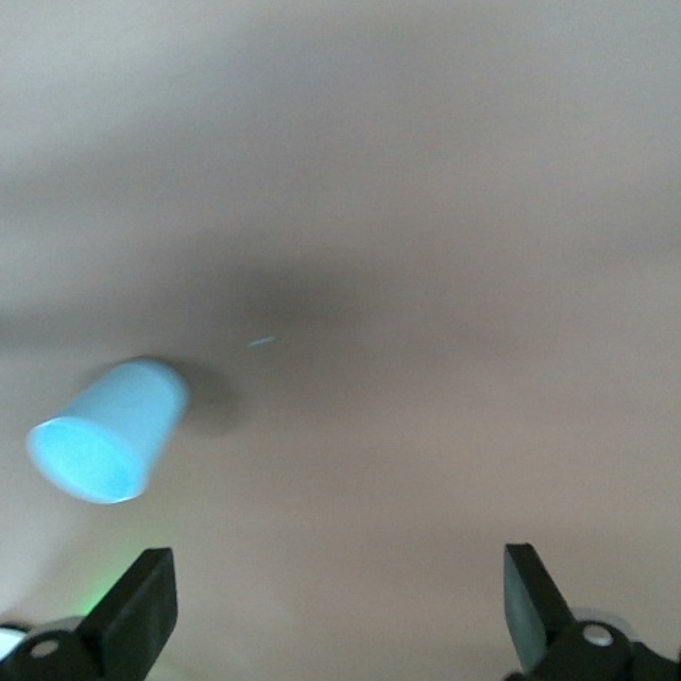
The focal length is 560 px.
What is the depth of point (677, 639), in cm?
48.8
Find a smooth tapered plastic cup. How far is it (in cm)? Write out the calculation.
Pixel: (78, 454)
Edge pixels: (57, 483), (185, 387)
Apparent size = √((185 - 57)² + (483 - 387)²) = 160 px
Physical size ≈ 11.1 cm
Depth = focal length × physical size / apparent size = 560 × 11.1 / 160 = 38.9 cm
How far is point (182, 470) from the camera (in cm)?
49.9
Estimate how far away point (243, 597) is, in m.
0.600
